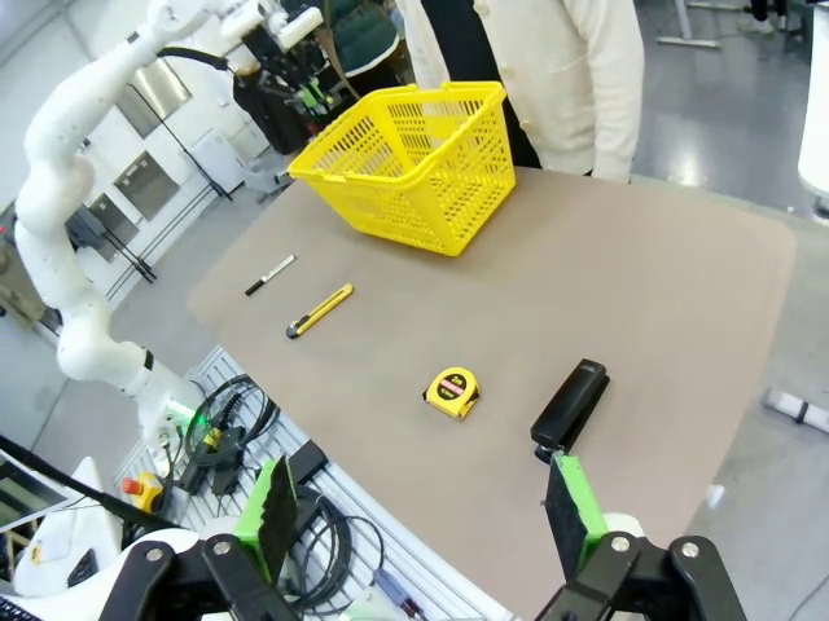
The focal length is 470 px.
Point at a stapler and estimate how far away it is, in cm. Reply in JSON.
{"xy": [570, 405], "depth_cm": 46.2}
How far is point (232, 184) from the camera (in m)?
4.282
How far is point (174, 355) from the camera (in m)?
2.846
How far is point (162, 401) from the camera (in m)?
0.980
